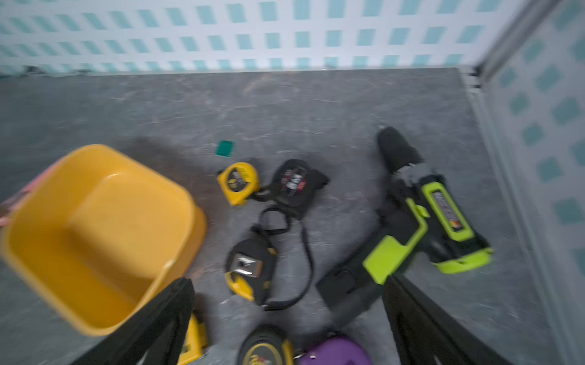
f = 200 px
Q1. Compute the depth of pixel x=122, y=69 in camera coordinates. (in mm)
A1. Roughly 521 mm.

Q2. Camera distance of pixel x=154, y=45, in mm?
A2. About 453 mm.

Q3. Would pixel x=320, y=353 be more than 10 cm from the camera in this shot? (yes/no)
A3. Yes

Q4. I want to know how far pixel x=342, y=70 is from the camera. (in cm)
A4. About 42.6 cm.

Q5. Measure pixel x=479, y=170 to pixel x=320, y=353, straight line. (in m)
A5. roughly 0.331 m

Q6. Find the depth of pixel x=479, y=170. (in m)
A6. Approximately 0.311 m.

